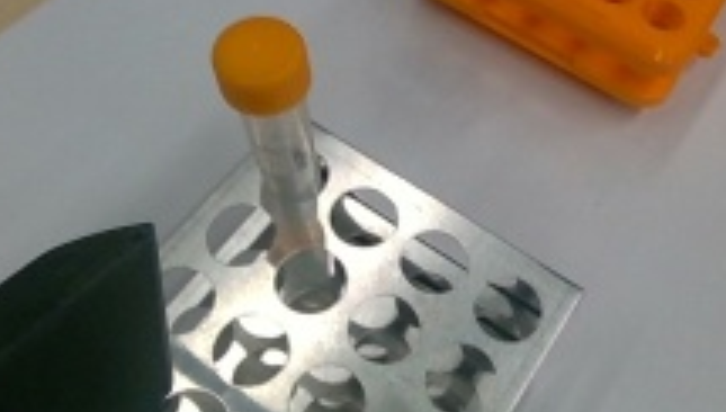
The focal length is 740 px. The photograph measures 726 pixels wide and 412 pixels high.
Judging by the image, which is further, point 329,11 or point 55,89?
point 329,11

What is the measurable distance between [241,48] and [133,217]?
5.57 inches

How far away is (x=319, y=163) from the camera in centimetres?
21.3

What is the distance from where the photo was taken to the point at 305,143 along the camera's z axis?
0.191 meters

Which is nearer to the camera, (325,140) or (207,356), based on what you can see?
(207,356)

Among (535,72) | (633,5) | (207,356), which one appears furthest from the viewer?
(535,72)

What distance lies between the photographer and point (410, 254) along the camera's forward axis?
0.201 meters

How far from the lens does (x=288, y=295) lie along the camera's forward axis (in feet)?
0.642

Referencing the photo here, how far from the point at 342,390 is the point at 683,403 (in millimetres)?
142

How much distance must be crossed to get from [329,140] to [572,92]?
0.144 metres

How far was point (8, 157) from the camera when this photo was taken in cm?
30.0

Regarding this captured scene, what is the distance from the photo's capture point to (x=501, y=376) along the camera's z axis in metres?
0.185

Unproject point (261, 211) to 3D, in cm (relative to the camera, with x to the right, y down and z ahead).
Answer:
(-2.7, 0.1, 20.7)

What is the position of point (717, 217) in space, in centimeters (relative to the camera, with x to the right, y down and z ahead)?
(14.7, 0.5, 28.8)

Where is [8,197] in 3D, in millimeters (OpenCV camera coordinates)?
(-131, -3, 292)

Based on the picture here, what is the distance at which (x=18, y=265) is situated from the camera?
27.9 centimetres

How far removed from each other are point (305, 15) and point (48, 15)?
10.9cm

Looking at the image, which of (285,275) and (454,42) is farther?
(454,42)

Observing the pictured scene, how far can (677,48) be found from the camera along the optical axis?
26.6 centimetres

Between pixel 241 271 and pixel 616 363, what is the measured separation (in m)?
0.145

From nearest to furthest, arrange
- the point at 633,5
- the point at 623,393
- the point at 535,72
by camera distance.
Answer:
1. the point at 623,393
2. the point at 633,5
3. the point at 535,72

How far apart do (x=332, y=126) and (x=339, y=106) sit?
0.011 meters

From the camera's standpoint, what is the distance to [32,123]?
307 mm
